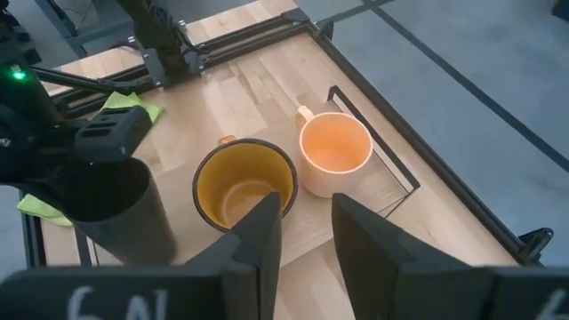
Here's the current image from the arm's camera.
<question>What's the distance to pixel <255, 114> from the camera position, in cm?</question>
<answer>65.6 centimetres</answer>
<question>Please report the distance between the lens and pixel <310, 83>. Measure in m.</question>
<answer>0.705 metres</answer>
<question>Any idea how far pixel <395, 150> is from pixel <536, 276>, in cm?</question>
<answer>60.8 centimetres</answer>
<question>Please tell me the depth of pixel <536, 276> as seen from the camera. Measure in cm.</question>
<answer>3.6 centimetres</answer>
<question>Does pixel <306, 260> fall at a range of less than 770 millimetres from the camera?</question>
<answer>yes</answer>
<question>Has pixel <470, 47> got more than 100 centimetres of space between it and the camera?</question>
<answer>yes</answer>
